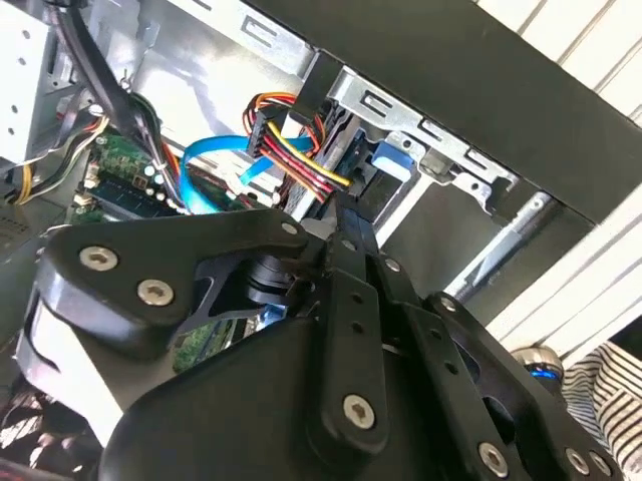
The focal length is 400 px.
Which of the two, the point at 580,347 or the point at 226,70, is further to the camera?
the point at 580,347

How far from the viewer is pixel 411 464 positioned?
69mm

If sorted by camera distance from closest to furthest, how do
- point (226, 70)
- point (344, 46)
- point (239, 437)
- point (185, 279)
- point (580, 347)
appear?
point (239, 437) → point (185, 279) → point (344, 46) → point (226, 70) → point (580, 347)

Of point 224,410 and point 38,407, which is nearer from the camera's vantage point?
point 224,410

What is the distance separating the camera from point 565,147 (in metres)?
0.145

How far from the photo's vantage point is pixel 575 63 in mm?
293

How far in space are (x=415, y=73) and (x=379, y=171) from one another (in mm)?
48

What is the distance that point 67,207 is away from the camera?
1.166ft

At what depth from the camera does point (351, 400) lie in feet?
0.219

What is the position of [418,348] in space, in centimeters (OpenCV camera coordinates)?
(2.3, 2.5, 9.1)

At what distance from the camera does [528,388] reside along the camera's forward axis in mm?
98

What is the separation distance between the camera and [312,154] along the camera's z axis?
0.734ft

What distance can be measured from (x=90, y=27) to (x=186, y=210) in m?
0.137

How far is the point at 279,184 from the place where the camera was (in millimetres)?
334

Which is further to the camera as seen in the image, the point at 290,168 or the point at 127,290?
the point at 290,168

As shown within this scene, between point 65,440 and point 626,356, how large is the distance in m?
0.744

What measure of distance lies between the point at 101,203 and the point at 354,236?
0.266 m

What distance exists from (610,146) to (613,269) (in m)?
0.296

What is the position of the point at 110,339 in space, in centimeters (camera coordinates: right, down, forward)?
(-3.6, 1.8, 6.8)

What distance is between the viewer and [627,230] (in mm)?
354

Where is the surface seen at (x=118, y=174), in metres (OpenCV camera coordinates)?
(-0.167, -0.052, 0.328)

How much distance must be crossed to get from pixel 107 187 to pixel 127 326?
0.291m

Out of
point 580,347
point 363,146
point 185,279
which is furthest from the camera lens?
point 580,347
